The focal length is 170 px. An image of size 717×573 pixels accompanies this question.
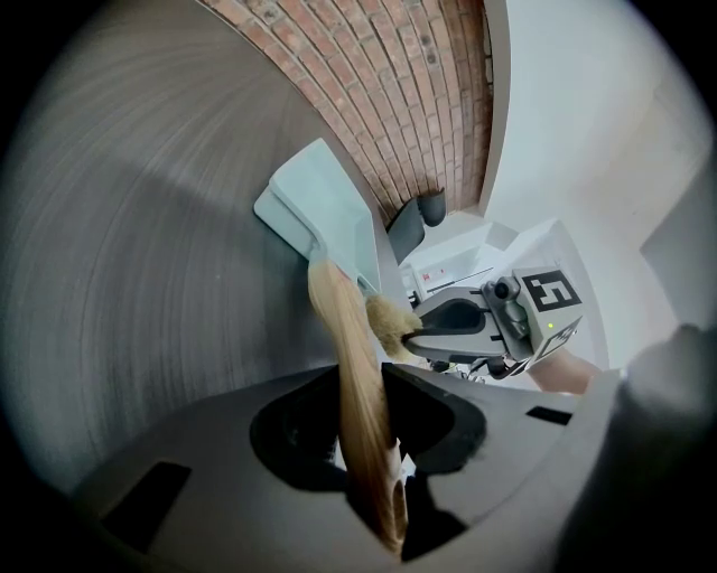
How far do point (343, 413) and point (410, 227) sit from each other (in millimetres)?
1015

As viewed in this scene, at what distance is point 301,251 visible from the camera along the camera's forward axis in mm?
136

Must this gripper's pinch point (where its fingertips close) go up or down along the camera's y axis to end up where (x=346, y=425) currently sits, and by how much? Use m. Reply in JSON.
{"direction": "down", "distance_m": 0.019}

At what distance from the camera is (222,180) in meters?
0.087

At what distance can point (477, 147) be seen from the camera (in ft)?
2.053

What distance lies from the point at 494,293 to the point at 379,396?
0.559 feet

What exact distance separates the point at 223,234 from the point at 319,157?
0.193 m

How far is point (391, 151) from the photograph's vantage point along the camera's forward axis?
2.057 feet

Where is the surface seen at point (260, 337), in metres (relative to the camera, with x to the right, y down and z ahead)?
(-0.057, 0.031, 0.086)

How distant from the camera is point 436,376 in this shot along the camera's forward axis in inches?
2.93

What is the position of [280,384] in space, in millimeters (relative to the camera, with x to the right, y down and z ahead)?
(-35, 45, 64)

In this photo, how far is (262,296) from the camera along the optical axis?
97 millimetres

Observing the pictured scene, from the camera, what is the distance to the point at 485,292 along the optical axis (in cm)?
17.8

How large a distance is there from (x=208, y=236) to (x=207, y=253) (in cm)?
1.1

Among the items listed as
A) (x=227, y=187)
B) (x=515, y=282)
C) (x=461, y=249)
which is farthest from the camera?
(x=461, y=249)

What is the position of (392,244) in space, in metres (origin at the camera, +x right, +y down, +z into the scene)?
(0.177, -0.219, 0.933)

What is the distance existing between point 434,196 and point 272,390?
1.052 metres

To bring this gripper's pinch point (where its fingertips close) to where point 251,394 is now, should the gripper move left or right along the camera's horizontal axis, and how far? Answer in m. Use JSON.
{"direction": "left", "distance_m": 0.050}

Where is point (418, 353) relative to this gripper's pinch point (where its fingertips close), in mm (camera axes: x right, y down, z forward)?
(48, 16, 46)

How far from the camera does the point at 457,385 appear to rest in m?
0.060

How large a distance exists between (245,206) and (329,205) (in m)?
0.134

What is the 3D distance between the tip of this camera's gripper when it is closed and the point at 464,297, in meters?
0.138

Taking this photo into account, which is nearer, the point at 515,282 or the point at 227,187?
the point at 227,187

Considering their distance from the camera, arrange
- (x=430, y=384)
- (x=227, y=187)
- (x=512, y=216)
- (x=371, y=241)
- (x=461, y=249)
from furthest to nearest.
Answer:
(x=461, y=249) > (x=512, y=216) > (x=371, y=241) > (x=227, y=187) > (x=430, y=384)

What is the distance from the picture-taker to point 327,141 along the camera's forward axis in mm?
386

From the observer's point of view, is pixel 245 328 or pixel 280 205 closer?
pixel 245 328
